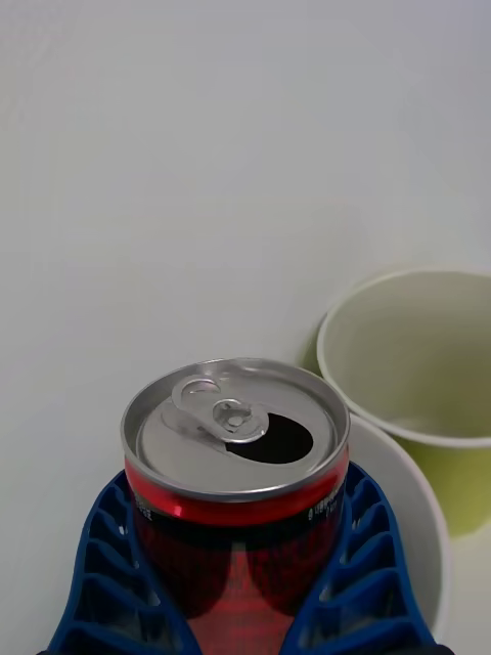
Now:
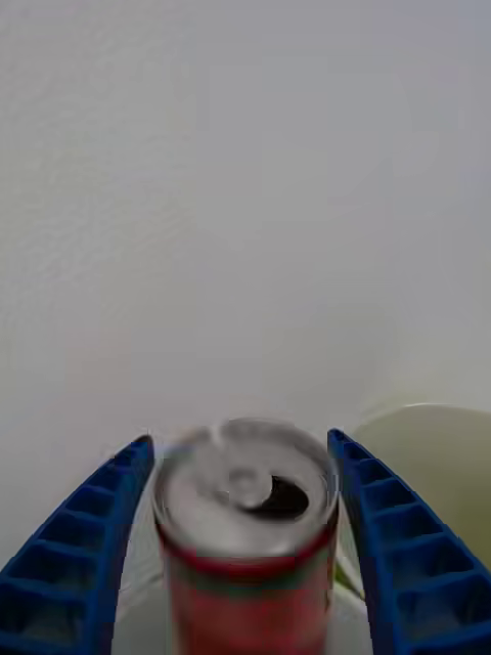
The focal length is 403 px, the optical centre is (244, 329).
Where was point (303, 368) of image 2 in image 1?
[287, 256]
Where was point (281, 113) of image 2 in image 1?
[230, 28]
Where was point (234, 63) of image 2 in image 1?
out of view
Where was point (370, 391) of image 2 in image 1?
[352, 271]
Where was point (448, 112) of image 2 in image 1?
out of view
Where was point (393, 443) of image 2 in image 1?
[379, 314]
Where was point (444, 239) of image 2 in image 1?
[401, 122]
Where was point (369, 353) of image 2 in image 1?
[346, 237]
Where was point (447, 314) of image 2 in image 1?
[414, 193]
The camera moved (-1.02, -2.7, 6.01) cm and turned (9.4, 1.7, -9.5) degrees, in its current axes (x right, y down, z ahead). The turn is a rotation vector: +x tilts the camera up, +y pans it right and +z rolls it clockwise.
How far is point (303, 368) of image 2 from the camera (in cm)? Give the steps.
In image 1: (287, 256)
Lens distortion: small
Without the rotation = (287, 256) rotated by (-9.4, -1.7, 9.5) degrees = (280, 330)
Disparity in y = 330 - 368 = -38 px
Pixels from centre = 330 - 329 = 1 px
Depth = (focal length * move down - pixels from centre * move ahead) / disparity = (403 * (-2.7) - 1 * 6.01) / (-38) = (-1088.1 - 6.01) / (-38) = -1094.11 / (-38) = 28.8 cm
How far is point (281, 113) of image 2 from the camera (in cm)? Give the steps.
In image 1: (230, 28)
Lens distortion: small
Without the rotation = (230, 28) rotated by (-9.4, -1.7, 9.5) degrees = (260, 121)
Disparity in x = 260 - 281 = -21 px
Pixels from centre = 260 - 244 = 16 px
Depth = (focal length * move right - pixels from centre * move ahead) / disparity = (403 * (-1.02) - 16 * 6.01) / (-21) = (-411.06 - 96.16) / (-21) = -507.22 / (-21) = 24.2 cm
